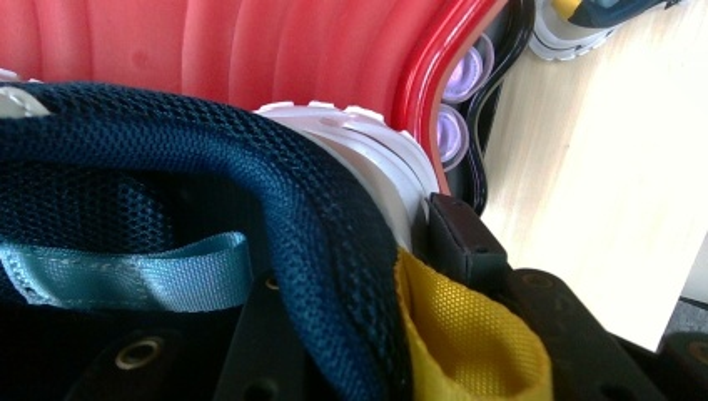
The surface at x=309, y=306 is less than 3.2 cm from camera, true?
Nope
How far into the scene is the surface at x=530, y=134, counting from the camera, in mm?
425 mm
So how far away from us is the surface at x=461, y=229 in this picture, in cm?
9 cm
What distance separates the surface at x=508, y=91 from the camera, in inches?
17 in
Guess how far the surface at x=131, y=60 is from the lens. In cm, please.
15 cm
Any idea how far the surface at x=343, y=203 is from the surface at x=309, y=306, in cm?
2 cm
